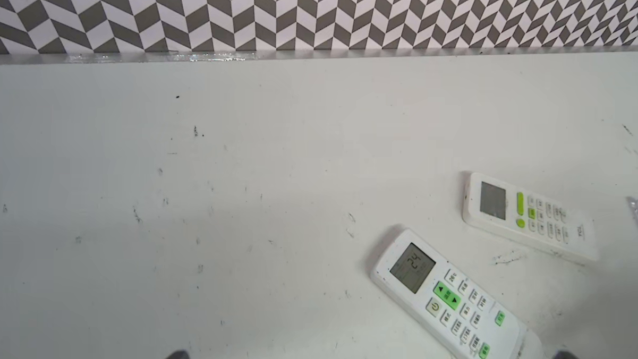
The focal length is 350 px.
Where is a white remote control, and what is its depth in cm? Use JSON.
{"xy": [479, 331], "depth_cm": 28.9}
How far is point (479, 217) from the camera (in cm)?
35.5
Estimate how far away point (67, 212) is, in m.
0.29
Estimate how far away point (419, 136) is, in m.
0.42
